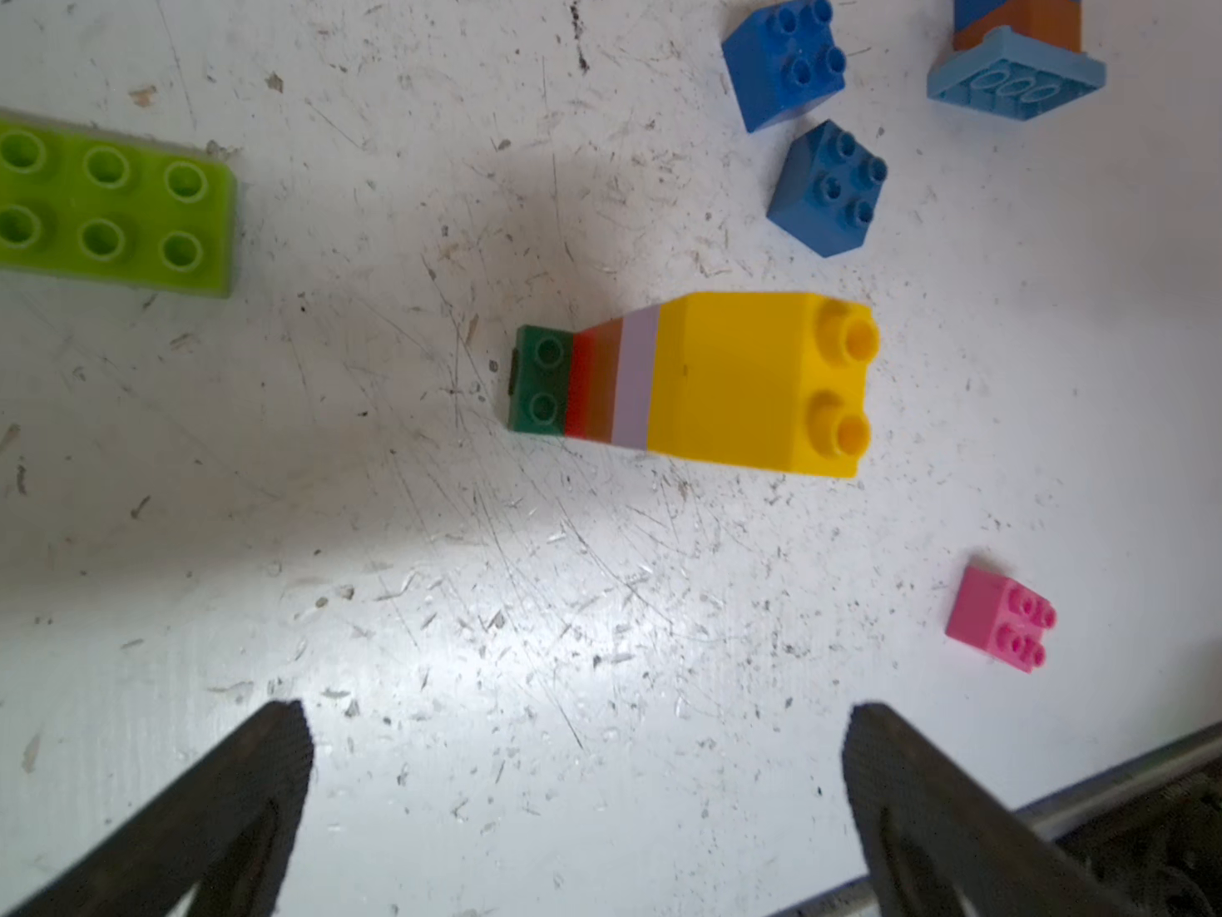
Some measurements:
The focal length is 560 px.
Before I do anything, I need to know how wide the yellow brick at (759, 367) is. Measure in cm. 4.2 cm
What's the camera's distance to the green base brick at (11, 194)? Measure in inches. 5.1 in
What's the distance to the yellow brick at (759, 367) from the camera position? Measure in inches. 4.1 in
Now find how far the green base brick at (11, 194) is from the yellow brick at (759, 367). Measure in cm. 17.3 cm
